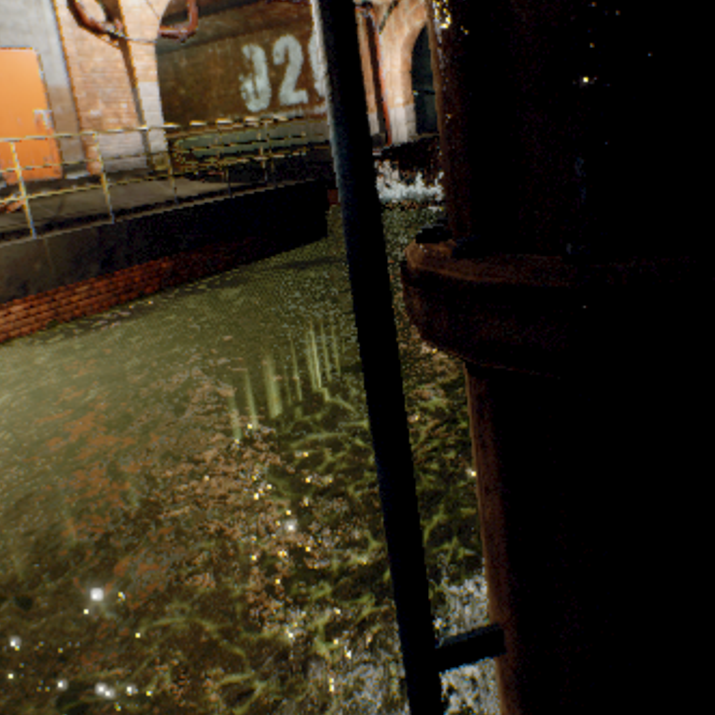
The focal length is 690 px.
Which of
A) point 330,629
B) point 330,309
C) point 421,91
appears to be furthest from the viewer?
point 421,91

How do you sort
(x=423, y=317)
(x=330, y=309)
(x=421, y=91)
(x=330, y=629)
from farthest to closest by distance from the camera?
(x=421, y=91) → (x=330, y=309) → (x=330, y=629) → (x=423, y=317)

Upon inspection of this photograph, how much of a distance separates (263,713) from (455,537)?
153 inches

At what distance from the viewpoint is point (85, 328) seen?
992cm

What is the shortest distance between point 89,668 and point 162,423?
358 cm

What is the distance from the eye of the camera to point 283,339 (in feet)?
44.5

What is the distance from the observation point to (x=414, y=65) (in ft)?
71.2

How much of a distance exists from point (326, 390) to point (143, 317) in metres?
4.82

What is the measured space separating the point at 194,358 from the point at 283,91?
13.7 m

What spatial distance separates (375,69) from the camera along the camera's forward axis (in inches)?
792

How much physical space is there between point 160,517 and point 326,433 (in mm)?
3683

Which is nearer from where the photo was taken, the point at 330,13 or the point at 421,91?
the point at 330,13

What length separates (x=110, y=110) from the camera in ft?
40.9

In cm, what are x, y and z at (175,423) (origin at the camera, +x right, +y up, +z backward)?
(-290, -99, -1147)

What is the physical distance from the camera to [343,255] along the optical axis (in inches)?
801

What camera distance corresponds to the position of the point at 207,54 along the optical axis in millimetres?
23312

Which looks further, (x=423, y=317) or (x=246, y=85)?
(x=246, y=85)

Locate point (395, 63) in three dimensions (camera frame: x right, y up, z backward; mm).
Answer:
(1153, 8840, -19713)

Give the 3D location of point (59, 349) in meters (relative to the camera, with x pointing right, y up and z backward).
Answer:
(-4.03, 0.16, -9.63)

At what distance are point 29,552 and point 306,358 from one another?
621cm

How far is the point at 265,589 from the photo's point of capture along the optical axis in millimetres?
9995

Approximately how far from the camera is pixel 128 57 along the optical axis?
12.5m

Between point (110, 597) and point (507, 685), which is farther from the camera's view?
point (110, 597)
